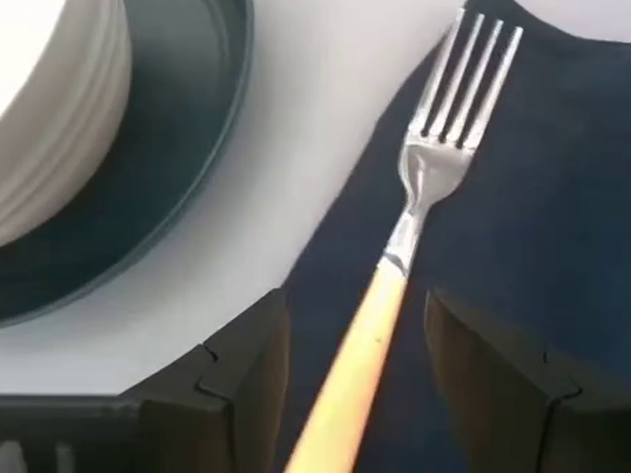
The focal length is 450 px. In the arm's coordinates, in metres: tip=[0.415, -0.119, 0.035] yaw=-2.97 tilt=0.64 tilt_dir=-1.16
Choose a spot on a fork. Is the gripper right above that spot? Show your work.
Fork: at (405, 235)
Where the gripper would land: (367, 313)
Gap right in the image: about 0.013 m
Gap up in the image: about 0.026 m
Image right, in the arm's axes = (cos(yaw), sin(yaw)) = (cos(-2.97), sin(-2.97)) = (-0.985, -0.171)
Image up, in the arm's axes = (-sin(yaw), cos(yaw)) = (0.171, -0.985)
Move = gap right * image right + gap up * image up = 0.013 * (-0.985, -0.171) + 0.026 * (0.171, -0.985) = (-0.008, -0.028) m
Target = tip + move = (0.415, -0.119) + (-0.008, -0.028) = (0.407, -0.147) m
Length of the move = sqrt((-0.008)^2 + (-0.028)^2) = 0.029 m
Lined up (within 0.02 m)? 0.029 >= 0.02, so no
